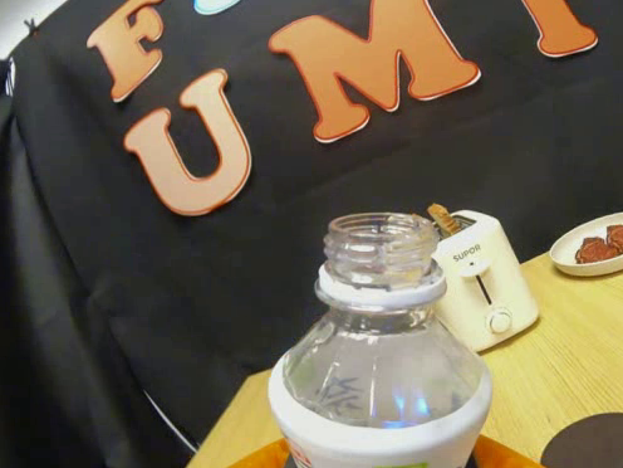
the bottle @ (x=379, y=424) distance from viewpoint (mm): 83
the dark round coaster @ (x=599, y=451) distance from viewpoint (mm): 218
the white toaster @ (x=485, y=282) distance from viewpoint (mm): 446
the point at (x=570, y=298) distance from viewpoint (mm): 463
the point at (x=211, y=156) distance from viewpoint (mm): 830
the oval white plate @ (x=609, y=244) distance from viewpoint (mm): 530
